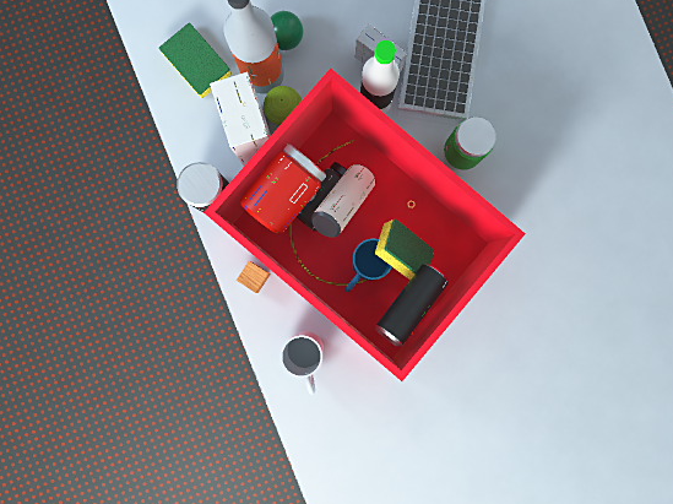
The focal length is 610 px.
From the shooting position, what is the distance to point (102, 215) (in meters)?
1.939

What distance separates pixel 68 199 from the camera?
6.374 feet

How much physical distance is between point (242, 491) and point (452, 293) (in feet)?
3.882

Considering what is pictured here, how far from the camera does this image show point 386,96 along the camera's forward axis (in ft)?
3.346

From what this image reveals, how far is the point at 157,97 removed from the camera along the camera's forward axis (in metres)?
1.129

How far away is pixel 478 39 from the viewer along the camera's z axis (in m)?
1.122

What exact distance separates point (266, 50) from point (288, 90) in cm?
12.1

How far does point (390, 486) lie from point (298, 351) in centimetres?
29.3

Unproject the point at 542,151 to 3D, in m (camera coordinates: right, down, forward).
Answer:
(0.383, -0.186, 1.122)

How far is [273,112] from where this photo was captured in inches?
42.07

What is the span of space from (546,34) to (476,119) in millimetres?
273

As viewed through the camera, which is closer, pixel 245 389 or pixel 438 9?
pixel 438 9

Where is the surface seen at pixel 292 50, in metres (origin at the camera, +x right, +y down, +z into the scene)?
(-0.081, -0.370, 1.135)

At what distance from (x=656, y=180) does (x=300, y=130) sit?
0.665 meters

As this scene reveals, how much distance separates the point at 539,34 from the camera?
3.731ft

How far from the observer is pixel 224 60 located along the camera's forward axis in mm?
1134

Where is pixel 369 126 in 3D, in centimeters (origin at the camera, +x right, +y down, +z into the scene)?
(5.6, -21.1, 103.2)

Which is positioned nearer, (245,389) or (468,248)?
(468,248)

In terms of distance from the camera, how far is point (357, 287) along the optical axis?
110.2 centimetres

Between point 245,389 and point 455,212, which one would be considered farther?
point 245,389

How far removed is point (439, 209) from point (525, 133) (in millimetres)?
216
